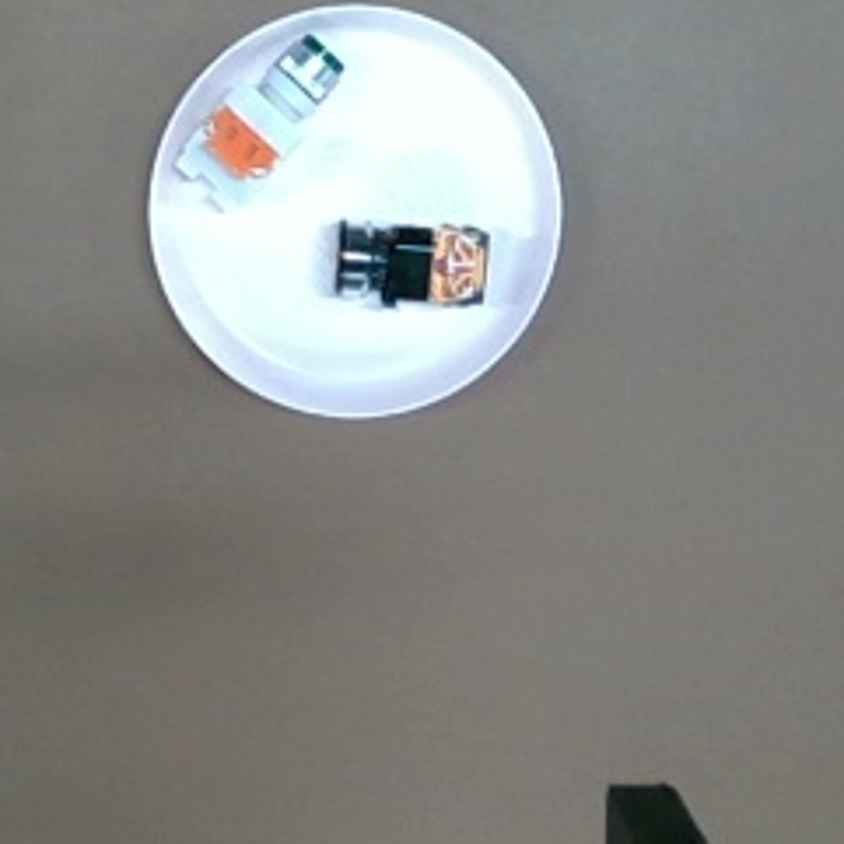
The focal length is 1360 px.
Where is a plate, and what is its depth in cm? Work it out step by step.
Position in the image: (432, 138)
Edges: (210, 66), (499, 356)
Size in pixels = sqrt((499 - 210)**2 + (356 - 66)**2) = 409 px
Physical size ~ 18.5 cm
Distance from the camera = focal length * physical size / size in pixels = 1360 * 18.5 / 409 = 61.5 cm
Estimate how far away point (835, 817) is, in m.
0.648
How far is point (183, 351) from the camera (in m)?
0.633
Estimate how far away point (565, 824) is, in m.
0.651
